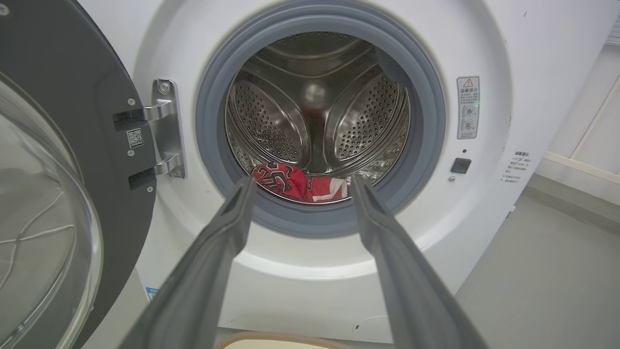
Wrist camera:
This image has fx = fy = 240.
hey which is further back, the shiny perforated steel drum @ [271, 117] or the surface at [310, 331]
The shiny perforated steel drum @ [271, 117] is the farther one.
What's the camera's distance to the surface at [461, 233]? [centimeters] No need to be exact.
Looks like 37 cm.
If I'm looking through this camera, how far away is the surface at [558, 293]? [centimeters] No need to be exact.
Maybe 73 cm.
does the surface at [360, 92] sit closer to the lens than the surface at [108, 85] does
(Y/N)
N
I want to know how far the surface at [193, 181] is from the camera. [centimeters] No need to be exact.
I'd say 37 cm.
I want to know how far the surface at [373, 287] is from the camera. [centimeters] No need to be exact.
About 44 cm from the camera.
